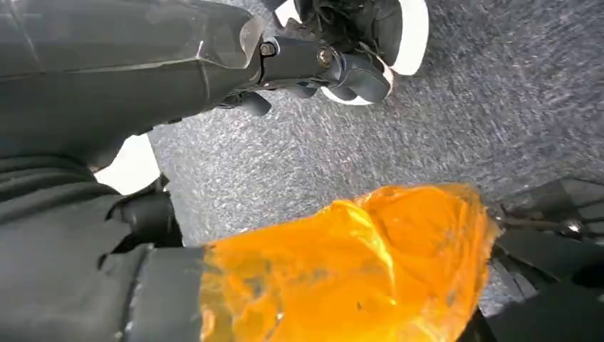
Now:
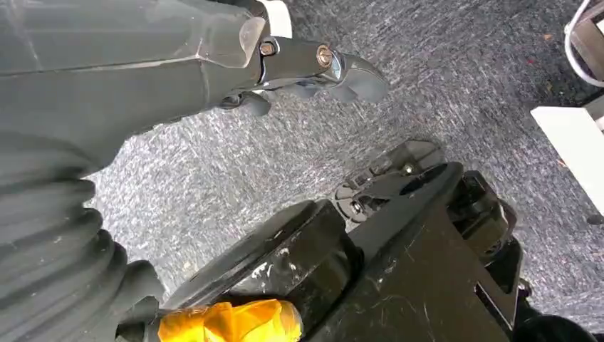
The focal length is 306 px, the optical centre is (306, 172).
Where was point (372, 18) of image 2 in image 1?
[540, 14]
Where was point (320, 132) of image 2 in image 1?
[442, 151]
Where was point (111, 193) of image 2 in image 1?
[224, 176]
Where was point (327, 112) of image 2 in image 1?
[456, 129]
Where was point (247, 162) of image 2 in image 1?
[353, 170]
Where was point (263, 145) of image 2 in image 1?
[373, 155]
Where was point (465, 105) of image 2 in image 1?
out of view
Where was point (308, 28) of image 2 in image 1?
[448, 28]
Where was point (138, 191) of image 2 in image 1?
[246, 179]
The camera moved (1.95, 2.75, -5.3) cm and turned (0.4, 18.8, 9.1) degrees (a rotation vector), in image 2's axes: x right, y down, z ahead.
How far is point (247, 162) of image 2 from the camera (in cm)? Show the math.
In image 1: (353, 170)
Lens distortion: small
With the camera's turn undone = (353, 170) rotated by (-0.4, -18.8, -9.1) degrees = (251, 173)
Shift in y = 173 - 162 = 11 px
Pixels from centre = 173 - 172 = 1 px
Depth = (focal length * move down - pixels from centre * move ahead) / shift = (306 * 2.75 - 1 * (-5.3)) / 11 = (841.5 - (-5.3)) / 11 = 846.8 / 11 = 77.0 cm
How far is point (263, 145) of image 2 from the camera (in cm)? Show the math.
In image 1: (373, 155)
Lens distortion: small
With the camera's turn undone = (373, 155) rotated by (-0.4, -18.8, -9.1) degrees = (269, 155)
Shift in y = 155 - 145 = 10 px
Pixels from centre = 155 - 172 = -17 px
Depth = (focal length * move down - pixels from centre * move ahead) / shift = (306 * 2.75 - (-17) * (-5.3)) / 10 = (841.5 - 90.1) / 10 = 751.4 / 10 = 75.1 cm
